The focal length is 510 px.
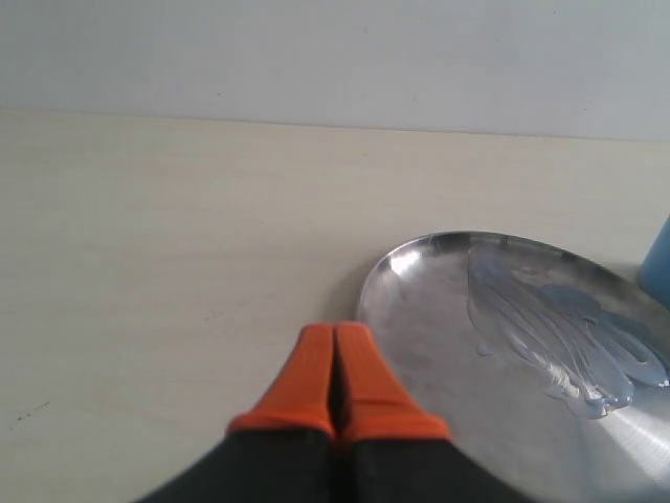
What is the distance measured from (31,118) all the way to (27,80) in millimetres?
45

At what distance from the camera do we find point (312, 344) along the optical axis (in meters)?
0.103

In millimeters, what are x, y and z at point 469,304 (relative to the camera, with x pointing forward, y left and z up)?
(408, -108, -60)

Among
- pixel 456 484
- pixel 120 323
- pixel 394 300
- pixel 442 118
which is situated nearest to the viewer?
pixel 456 484

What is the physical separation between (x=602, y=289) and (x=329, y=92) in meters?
0.388

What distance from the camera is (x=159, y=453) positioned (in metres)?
0.282

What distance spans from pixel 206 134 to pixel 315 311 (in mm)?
321

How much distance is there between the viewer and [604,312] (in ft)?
1.368

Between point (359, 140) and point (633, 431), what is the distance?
16.94 inches

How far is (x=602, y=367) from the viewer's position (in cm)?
37.0

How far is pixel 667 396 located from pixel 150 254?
1.287ft

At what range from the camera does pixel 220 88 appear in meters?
0.633

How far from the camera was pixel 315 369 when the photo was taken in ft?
0.306

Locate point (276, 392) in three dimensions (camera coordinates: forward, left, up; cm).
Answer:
(8.6, 0.9, -2.7)

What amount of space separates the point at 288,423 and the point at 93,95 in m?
0.637

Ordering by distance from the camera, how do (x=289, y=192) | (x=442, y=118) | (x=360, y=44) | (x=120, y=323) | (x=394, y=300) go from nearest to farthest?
(x=120, y=323) < (x=394, y=300) < (x=289, y=192) < (x=360, y=44) < (x=442, y=118)

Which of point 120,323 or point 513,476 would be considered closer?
point 513,476

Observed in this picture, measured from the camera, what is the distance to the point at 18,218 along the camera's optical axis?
0.441m

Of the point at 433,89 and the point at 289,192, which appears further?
the point at 433,89

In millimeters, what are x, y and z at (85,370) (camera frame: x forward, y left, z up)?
(321, 153, -88)

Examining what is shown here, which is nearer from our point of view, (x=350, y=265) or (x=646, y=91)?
(x=350, y=265)

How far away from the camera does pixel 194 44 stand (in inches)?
23.55

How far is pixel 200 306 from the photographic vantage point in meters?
0.376
